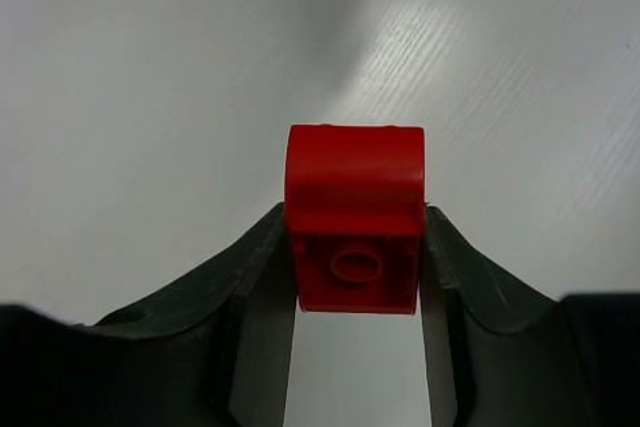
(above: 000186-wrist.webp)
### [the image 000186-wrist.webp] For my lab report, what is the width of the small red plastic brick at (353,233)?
approximately 31 millimetres

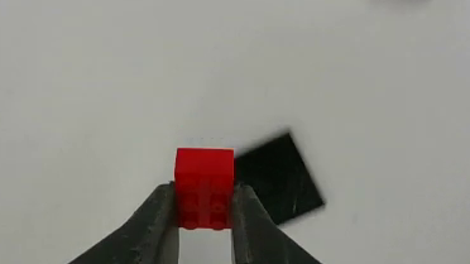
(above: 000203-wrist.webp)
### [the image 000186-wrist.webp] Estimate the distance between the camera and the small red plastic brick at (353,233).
approximately 120 millimetres

